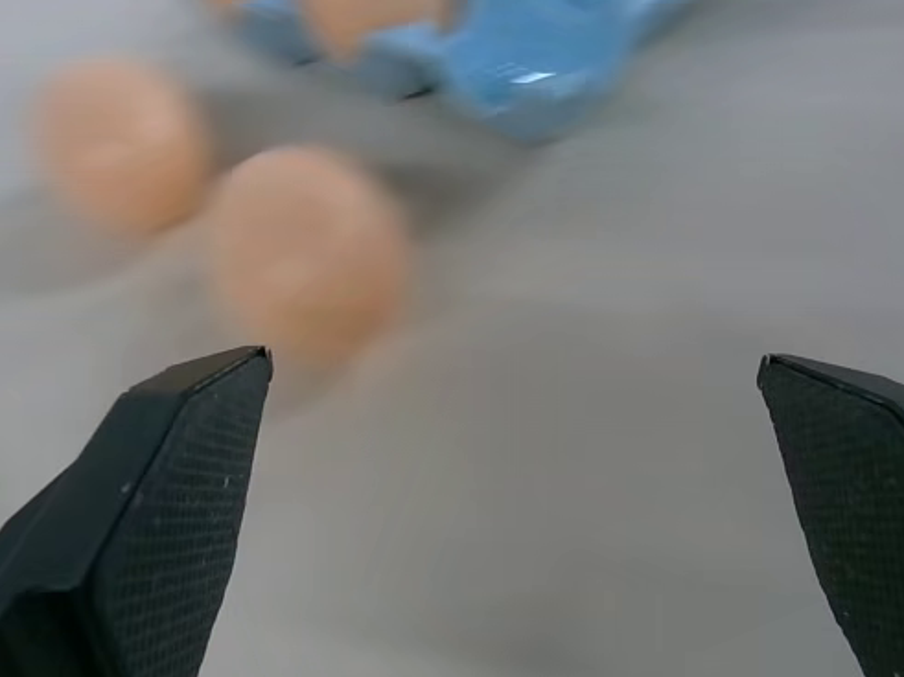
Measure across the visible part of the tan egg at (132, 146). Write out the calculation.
Real size ≈ 4.0 cm
Edge pixels: (37, 146), (208, 146)
Size in pixels = 208 - 37 = 171 px
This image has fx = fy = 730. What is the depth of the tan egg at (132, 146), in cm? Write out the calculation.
Depth = focal length * real size / size in pixels = 730 * 4.0 / 171 = 17.1 cm
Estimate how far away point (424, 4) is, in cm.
18.5
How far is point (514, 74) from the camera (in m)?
0.183
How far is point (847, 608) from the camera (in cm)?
7.9
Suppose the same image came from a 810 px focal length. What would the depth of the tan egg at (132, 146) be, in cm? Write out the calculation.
Depth = focal length * real size / size in pixels = 810 * 4.0 / 171 = 18.9 cm
